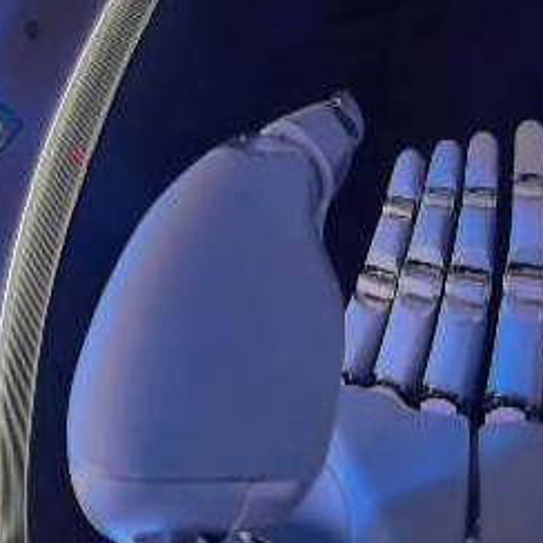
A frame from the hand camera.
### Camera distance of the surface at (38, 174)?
approx. 111.0cm

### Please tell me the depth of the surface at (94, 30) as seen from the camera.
approx. 112.1cm

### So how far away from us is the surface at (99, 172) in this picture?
approx. 118.9cm

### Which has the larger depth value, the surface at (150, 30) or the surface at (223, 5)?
the surface at (150, 30)

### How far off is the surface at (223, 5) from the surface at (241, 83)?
approx. 38.4cm

